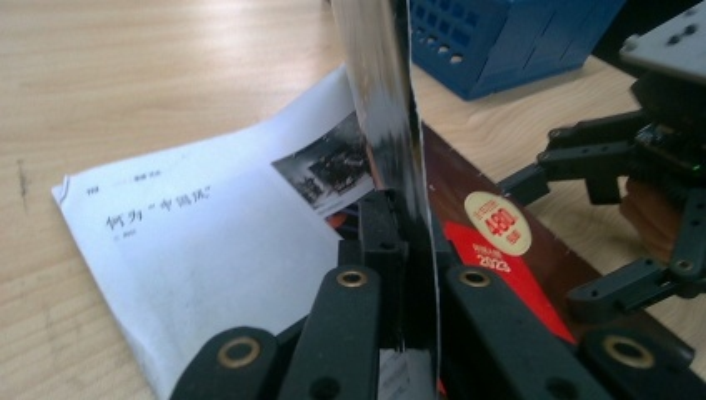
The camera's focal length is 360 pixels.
Operator: In this image, is the round cream sticker narrower than 5.6 centimeters? Answer yes or no.
Robot: yes
Operator: How much distance separates the camera from the round cream sticker? Tell me briefly.
Robot: It's about 21.1 centimeters away.
